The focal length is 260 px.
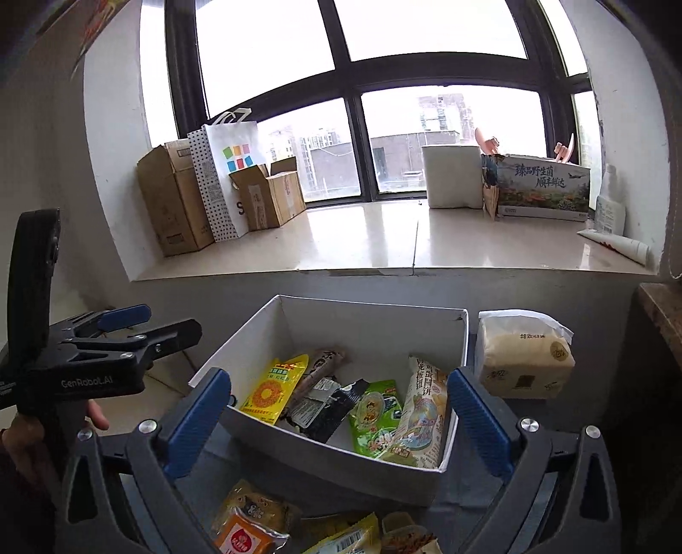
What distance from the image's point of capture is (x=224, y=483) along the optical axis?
25.6 cm

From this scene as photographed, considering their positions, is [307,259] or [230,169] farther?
[230,169]

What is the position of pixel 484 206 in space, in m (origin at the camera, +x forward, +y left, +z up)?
(0.622, -0.414, 0.247)

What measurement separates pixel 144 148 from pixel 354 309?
1017 millimetres

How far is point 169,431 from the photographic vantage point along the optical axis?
6.3cm

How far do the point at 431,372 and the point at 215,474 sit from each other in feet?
1.052

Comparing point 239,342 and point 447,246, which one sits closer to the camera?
point 239,342

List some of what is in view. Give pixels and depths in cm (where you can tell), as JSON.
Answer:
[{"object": "tube", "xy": [618, 245]}, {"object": "green packet", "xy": [375, 420], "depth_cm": 29.8}, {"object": "yellow packet", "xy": [271, 390], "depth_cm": 34.1}, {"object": "white open box", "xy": [367, 309], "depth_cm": 35.4}, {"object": "long biscuit pack", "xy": [422, 409], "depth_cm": 25.0}]

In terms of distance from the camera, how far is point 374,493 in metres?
0.218

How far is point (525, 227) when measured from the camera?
1.543 ft

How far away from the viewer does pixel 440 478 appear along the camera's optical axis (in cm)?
14.6

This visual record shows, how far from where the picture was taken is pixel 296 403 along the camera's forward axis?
0.333 metres

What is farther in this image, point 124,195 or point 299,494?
point 124,195

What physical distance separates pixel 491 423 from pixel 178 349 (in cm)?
16.4

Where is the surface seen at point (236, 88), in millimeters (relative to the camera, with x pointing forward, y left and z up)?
(811, 428, 890)

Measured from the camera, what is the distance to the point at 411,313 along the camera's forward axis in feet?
1.071

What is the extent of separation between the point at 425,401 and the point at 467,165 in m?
0.606

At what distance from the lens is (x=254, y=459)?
0.945 feet
